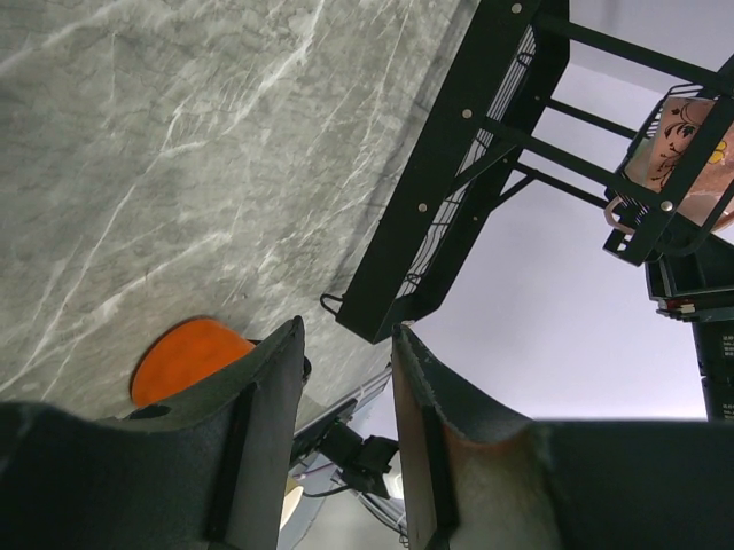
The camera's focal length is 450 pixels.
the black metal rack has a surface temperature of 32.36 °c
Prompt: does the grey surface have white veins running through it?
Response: yes, it does

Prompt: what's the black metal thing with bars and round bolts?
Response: a rack

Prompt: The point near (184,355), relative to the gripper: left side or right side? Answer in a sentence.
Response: To bring the tool in line with the point near (184,355), nudge it left.

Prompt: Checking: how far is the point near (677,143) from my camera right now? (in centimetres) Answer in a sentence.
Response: From the lens, the point near (677,143) is about 36.9cm away.

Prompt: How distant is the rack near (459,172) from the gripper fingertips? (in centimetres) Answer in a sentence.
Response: The distance separating the rack near (459,172) from the fingertips is 34.2cm.

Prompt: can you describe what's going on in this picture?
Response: a gripper's two dark jaws reach in over a grey marbled surface, with a bright orange object lying nearby. a black metal rack stands on the surface and holds a pinkish item with a dark pattern. the view is tilted, with a pale wall and some dark equipment in the background.

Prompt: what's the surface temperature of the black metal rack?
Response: the rack's surface temperature is 32.36 °c.

